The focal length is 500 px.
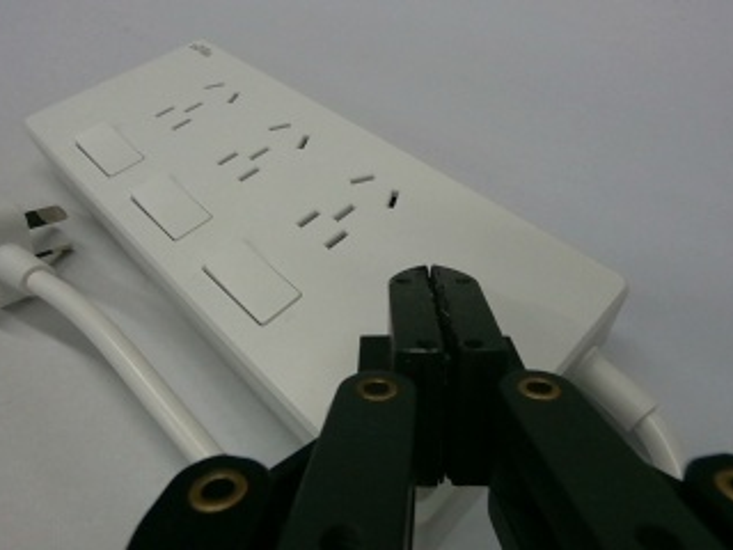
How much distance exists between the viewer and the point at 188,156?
0.571 feet

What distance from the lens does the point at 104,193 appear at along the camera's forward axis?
16.7cm

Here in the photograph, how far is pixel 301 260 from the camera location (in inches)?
5.56

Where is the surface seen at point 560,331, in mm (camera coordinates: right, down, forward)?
(47, 14, 120)

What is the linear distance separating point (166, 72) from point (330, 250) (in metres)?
0.129

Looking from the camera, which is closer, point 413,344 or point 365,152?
point 413,344

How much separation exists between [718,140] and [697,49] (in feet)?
0.243

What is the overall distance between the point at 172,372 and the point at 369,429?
0.351 ft

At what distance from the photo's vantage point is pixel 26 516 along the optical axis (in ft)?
0.421

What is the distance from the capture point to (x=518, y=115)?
0.704ft

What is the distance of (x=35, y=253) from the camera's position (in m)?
0.183

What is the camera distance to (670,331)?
0.474 ft

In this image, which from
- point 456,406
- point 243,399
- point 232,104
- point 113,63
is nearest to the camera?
point 456,406

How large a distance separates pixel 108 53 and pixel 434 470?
295 mm

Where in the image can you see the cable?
(120, 344)

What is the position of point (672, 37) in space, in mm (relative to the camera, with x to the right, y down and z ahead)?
(155, -120, 244)

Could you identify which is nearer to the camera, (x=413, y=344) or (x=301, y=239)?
(x=413, y=344)

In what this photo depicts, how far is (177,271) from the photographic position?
0.468ft
